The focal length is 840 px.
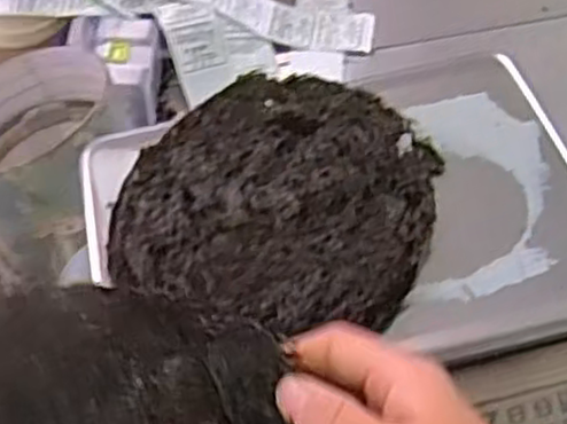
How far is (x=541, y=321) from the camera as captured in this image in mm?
499

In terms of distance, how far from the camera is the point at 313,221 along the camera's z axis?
1.729 ft

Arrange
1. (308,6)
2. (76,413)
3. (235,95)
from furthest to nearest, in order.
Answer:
(308,6) > (235,95) > (76,413)

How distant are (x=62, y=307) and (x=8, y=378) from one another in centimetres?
3.2

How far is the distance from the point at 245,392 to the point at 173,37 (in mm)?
760

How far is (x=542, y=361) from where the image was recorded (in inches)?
20.54

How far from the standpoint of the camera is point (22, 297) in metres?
0.313

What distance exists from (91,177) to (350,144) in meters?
0.186

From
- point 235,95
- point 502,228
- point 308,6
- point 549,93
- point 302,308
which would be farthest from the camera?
point 308,6

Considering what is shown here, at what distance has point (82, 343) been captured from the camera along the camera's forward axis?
0.319m

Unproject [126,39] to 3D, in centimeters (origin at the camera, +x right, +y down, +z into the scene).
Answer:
(-18.9, -20.9, 101.0)

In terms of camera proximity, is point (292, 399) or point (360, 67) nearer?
point (292, 399)

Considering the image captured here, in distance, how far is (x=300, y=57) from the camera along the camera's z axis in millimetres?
1082

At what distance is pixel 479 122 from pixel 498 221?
86 mm

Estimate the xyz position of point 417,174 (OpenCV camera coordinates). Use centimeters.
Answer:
(8.7, -2.4, 54.4)

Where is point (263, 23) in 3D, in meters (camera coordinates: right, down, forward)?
(-0.026, -0.248, 1.098)

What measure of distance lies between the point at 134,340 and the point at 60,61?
2.206 ft

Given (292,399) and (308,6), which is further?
(308,6)

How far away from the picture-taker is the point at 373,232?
1.699 ft

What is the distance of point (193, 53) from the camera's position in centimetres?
103.4

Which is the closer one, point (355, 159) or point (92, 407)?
point (92, 407)

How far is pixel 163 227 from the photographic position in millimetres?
531

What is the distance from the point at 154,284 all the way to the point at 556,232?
25.5 centimetres
